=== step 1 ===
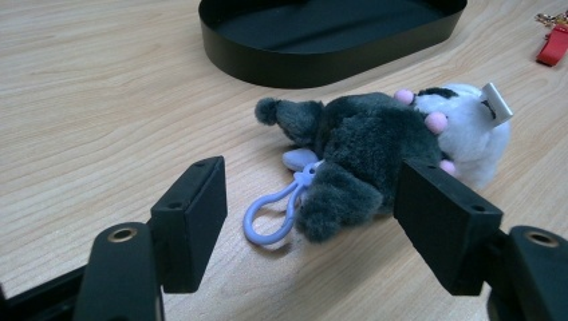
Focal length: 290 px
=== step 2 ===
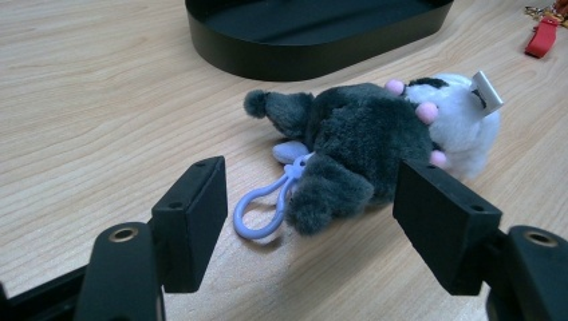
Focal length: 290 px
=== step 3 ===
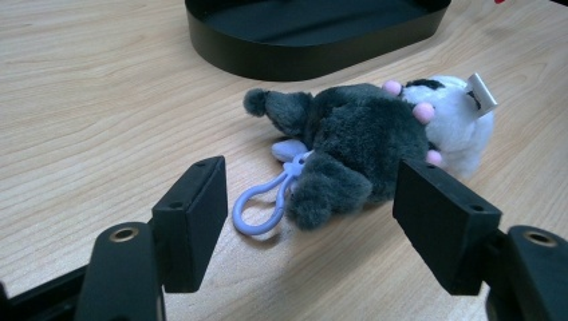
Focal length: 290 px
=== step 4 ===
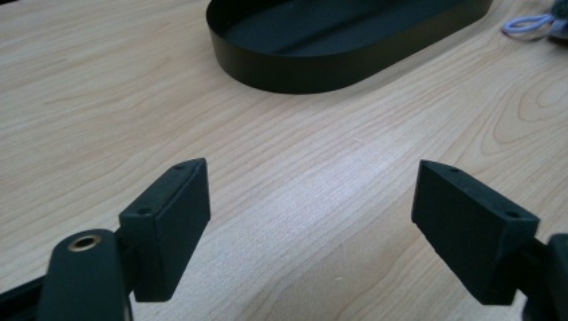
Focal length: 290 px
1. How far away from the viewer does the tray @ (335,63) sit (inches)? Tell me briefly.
Roughly 7.7 in.
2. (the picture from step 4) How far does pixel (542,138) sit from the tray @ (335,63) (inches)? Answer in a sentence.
That's roughly 5.3 in.
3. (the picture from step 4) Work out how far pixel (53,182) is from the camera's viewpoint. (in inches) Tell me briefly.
Somewhere near 6.7 in.
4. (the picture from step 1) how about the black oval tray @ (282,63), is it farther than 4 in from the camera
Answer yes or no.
yes
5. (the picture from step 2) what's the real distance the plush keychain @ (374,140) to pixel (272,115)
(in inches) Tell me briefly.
Roughly 2.4 in.
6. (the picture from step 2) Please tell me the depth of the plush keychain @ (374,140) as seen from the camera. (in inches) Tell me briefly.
Approximately 5.1 in.
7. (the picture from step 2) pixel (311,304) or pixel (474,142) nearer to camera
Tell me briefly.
Should be pixel (311,304).
